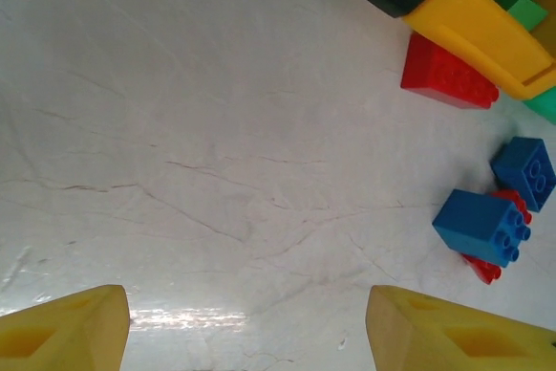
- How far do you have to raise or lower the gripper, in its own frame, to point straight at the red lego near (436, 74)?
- 2.6 centimetres up
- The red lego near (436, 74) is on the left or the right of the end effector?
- right
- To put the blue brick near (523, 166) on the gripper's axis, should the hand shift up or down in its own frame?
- down
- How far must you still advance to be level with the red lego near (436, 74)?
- 14.1 centimetres
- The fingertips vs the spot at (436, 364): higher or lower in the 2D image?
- higher
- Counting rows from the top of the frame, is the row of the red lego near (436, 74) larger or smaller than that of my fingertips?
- smaller
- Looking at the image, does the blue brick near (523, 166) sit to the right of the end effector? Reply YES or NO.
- YES
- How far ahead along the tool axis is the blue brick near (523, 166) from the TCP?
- 16.2 centimetres
